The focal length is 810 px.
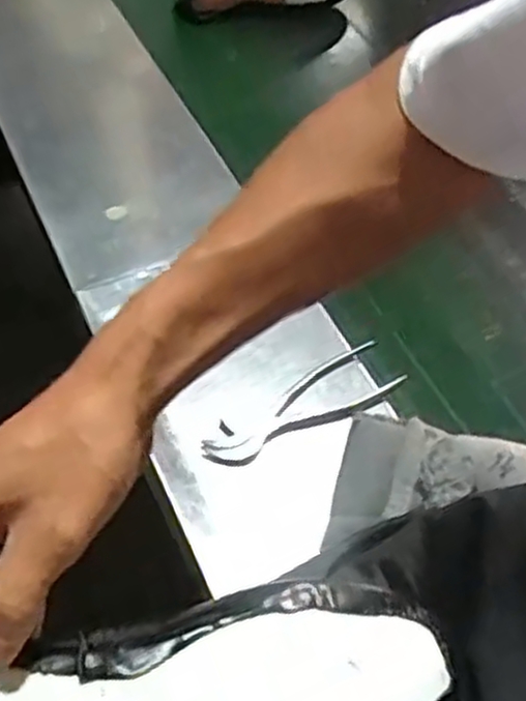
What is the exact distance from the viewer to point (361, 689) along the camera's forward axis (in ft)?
1.265

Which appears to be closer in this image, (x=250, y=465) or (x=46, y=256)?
(x=250, y=465)

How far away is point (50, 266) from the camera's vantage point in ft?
5.063

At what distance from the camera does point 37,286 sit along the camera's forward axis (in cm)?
155.5

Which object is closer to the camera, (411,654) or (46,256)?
(411,654)

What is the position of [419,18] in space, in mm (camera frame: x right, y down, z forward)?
(365, -778, 1881)

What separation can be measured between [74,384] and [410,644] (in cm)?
21.5

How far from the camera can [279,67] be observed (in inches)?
50.07

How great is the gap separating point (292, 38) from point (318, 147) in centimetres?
93.8

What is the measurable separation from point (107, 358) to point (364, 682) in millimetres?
195

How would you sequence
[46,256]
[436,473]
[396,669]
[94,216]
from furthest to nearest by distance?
[46,256], [94,216], [436,473], [396,669]

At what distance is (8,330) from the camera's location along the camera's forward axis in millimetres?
1578

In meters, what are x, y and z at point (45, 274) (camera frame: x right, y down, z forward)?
(-0.420, -0.146, 1.545)

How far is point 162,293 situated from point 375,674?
0.208 meters

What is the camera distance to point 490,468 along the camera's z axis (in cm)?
62.3

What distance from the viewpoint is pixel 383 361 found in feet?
2.541

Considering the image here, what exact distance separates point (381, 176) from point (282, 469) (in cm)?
39.9

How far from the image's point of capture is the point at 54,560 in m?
0.320

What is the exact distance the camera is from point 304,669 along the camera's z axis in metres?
0.381

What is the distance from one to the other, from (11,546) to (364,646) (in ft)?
0.587

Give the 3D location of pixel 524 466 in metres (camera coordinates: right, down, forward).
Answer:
(0.200, 0.088, 0.629)

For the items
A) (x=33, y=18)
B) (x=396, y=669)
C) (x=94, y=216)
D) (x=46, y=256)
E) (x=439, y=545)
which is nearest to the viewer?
(x=396, y=669)

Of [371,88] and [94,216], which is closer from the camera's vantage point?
[371,88]
